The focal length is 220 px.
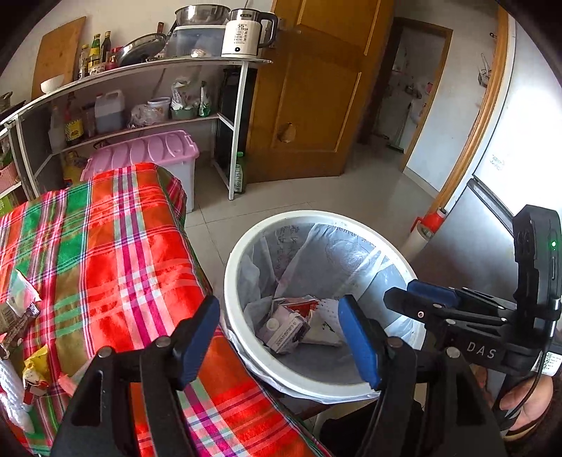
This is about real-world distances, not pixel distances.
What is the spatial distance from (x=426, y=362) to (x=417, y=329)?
171 mm

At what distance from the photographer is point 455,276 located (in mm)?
504

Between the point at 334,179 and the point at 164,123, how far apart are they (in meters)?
1.186

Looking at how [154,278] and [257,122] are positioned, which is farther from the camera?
[257,122]

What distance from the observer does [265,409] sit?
12.8 cm

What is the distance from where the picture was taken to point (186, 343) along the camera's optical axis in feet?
0.239

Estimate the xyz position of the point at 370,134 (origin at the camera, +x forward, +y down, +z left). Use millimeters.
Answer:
(2473, -1449, -1255)

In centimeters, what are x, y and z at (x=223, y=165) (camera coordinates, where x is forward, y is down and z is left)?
(116.5, -43.7, 31.4)

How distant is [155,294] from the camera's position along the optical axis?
17.2cm

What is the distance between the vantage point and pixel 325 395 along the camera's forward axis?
0.136 meters

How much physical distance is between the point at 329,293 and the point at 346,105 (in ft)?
4.098

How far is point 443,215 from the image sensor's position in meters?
0.829

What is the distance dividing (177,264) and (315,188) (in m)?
1.262

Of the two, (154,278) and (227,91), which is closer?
(154,278)

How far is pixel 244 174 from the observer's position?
108.1 centimetres

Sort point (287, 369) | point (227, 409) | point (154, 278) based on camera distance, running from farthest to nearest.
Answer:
point (154, 278) → point (287, 369) → point (227, 409)

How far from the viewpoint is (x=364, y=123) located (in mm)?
2270

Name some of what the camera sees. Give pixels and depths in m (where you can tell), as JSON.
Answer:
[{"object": "white kettle", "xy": [246, 36]}, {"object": "pink-lidded storage box", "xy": [147, 154], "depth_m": 0.722}, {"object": "yellow packet", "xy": [35, 376]}, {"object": "counter", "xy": [116, 253], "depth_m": 0.190}]
